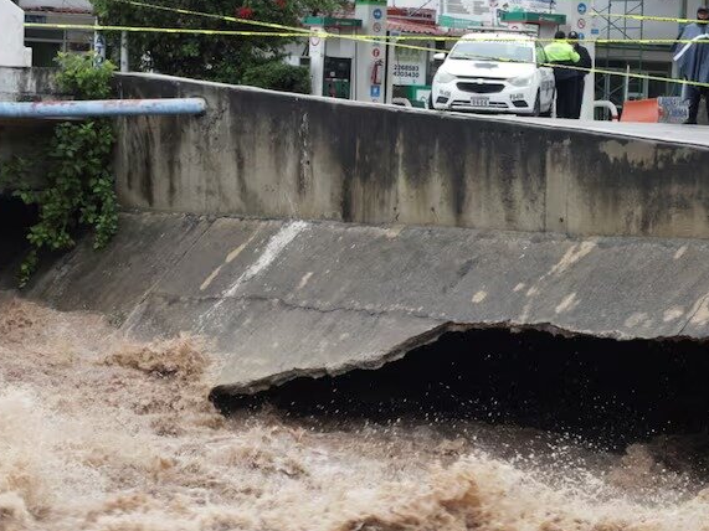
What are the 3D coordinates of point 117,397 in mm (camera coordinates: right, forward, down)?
(-1769, 12725, 988)

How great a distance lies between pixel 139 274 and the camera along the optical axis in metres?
15.6

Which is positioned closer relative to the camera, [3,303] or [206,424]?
[206,424]

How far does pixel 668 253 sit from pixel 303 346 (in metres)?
2.85

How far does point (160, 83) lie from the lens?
54.6 ft

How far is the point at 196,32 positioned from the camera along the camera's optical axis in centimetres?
2119

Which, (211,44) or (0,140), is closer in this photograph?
(0,140)

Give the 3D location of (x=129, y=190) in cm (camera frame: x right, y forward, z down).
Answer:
(-222, 1689, -74)

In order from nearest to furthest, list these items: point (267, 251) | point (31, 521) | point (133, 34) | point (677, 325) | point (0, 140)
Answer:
point (31, 521)
point (677, 325)
point (267, 251)
point (0, 140)
point (133, 34)

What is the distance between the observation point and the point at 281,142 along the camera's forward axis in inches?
597

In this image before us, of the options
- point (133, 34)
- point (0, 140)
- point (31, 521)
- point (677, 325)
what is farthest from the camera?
point (133, 34)

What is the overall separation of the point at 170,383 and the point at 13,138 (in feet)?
16.7

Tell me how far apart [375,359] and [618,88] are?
137 feet

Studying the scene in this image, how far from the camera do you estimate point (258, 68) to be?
23082 millimetres

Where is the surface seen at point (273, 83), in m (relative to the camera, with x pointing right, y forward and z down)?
(-1.11, 23.54, -2.50)

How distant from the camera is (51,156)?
56.1 ft

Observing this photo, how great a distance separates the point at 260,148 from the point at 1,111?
2.50m

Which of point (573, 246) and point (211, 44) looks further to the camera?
point (211, 44)

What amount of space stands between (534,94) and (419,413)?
15.4 m

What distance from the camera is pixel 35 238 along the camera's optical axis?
16.9 metres

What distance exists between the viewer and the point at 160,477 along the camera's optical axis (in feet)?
34.0

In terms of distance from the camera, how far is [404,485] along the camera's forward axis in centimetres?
955

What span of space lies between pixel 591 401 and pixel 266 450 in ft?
8.13
